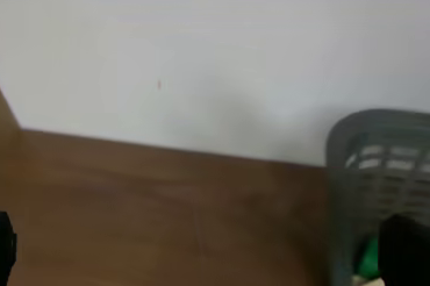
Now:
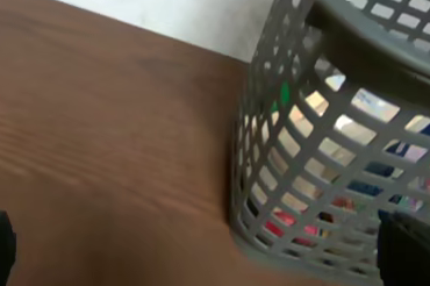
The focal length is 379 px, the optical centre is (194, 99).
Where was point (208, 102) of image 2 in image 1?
[310, 238]
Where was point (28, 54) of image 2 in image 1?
[153, 219]
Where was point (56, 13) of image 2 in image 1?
[169, 162]
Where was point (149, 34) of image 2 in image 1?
[248, 162]
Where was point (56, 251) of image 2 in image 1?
out of view
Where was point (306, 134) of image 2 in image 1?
out of view
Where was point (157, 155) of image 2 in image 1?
out of view
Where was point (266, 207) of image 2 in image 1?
out of view
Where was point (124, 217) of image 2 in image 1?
out of view
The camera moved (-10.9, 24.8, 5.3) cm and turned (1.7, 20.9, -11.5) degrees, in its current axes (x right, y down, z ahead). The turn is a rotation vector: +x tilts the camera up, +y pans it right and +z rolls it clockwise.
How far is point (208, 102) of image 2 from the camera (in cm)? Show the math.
In image 1: (310, 238)
Lens distortion: small
With the camera's turn undone = (310, 238) rotated by (-1.7, -20.9, 11.5) degrees = (139, 253)
Shift in y = 253 - 102 = 151 px
Pixels from centre = 253 - 99 = 154 px
Depth = (focal length * move down - pixels from centre * move ahead) / shift = (379 * 24.8 - 154 * 5.3) / 151 = (9399.2 - 816.2) / 151 = 8583 / 151 = 56.8 cm
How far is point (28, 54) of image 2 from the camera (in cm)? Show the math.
In image 1: (153, 219)
Lens distortion: small
With the camera's turn undone = (153, 219) rotated by (-1.7, -20.9, 11.5) degrees = (-29, 221)
Shift in y = 221 - 54 = 167 px
Pixels from centre = 221 - 99 = 122 px
Depth = (focal length * move down - pixels from centre * move ahead) / shift = (379 * 24.8 - 122 * 5.3) / 167 = (9399.2 - 646.6) / 167 = 8752.6 / 167 = 52.4 cm
